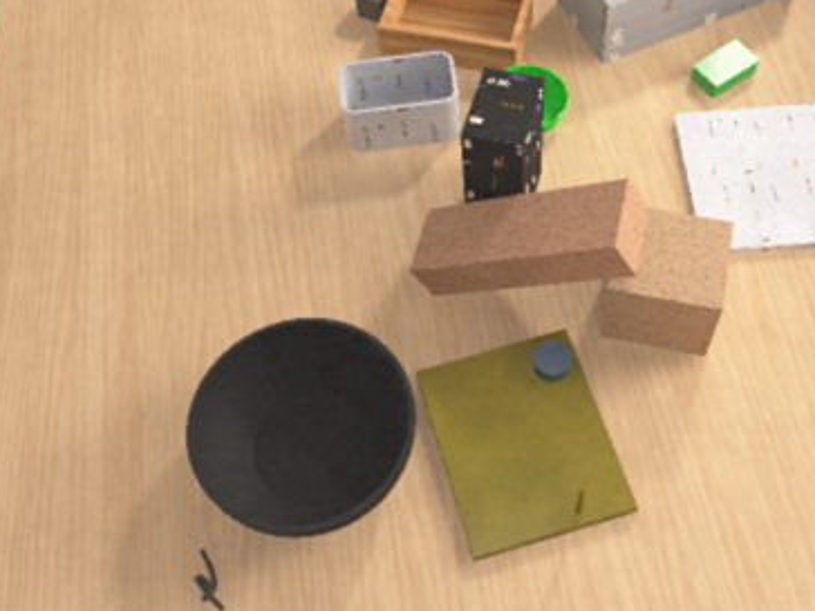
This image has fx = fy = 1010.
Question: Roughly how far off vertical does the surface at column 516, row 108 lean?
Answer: about 90°

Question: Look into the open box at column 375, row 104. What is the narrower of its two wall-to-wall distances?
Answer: about 2.3 inches

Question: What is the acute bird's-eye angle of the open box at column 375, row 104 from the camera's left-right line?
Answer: about 5°

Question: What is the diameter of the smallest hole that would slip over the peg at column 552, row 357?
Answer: about 1.3 inches

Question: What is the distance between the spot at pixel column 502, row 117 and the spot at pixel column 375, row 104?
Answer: about 9.0 inches

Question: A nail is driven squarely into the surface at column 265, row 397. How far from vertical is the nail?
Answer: about 37°

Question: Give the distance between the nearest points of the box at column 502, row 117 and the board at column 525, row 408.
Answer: about 4.1 inches

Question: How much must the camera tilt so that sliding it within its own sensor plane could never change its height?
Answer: about 30°

